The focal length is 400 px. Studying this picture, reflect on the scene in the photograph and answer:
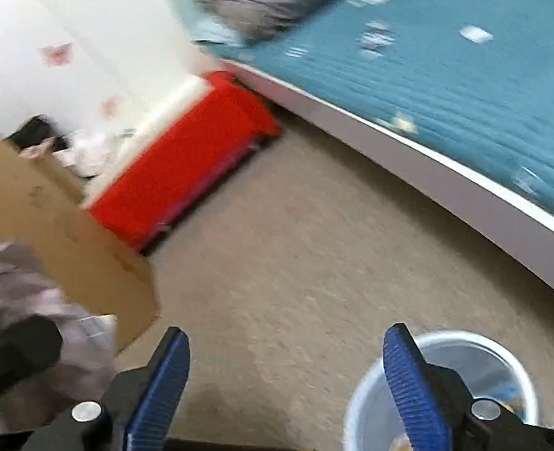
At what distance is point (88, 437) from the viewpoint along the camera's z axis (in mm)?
69

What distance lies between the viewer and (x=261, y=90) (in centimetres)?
131.0

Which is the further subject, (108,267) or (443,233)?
(108,267)

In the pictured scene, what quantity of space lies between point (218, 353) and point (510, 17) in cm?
106.8

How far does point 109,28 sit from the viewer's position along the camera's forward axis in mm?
1468

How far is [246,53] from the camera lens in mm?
1220

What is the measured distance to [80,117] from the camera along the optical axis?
1.601 meters

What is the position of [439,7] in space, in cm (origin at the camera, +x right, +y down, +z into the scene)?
(33.9, -46.0, 70.1)

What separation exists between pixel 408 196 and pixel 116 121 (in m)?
1.315

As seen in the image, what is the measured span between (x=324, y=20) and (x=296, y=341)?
86.9 centimetres

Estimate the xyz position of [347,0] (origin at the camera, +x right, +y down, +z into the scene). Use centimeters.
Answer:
(20.4, -66.2, 103.6)

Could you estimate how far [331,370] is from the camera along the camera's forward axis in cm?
85.1

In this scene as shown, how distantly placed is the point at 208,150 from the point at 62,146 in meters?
0.630

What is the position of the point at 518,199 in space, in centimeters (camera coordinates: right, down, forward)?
(26.3, -2.9, 37.9)

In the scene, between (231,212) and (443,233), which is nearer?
(443,233)

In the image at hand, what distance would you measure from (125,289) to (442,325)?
3.332ft

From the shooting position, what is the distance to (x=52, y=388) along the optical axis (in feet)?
1.048

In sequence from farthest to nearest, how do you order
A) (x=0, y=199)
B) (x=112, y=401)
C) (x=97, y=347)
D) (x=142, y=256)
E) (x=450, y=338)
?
(x=142, y=256) → (x=0, y=199) → (x=450, y=338) → (x=97, y=347) → (x=112, y=401)

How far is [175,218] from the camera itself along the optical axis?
67.72 inches

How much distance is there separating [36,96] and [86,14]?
41.9 cm

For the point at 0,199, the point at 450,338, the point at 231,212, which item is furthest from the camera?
the point at 231,212

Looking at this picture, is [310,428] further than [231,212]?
No

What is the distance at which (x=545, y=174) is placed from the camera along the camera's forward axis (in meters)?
0.341
